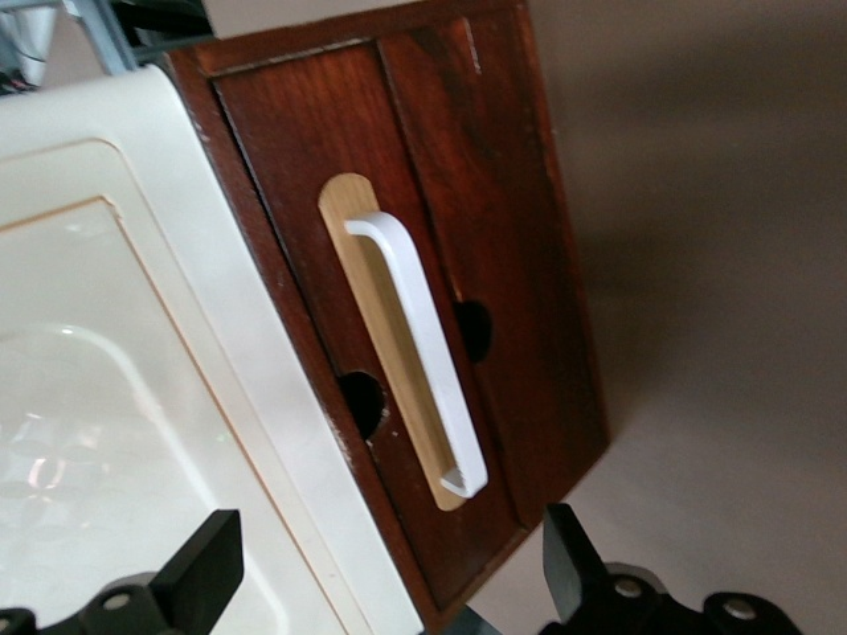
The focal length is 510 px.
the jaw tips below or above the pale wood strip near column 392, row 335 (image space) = below
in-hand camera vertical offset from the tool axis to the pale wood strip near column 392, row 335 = 30 millimeters up
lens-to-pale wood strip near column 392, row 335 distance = 266 millimeters
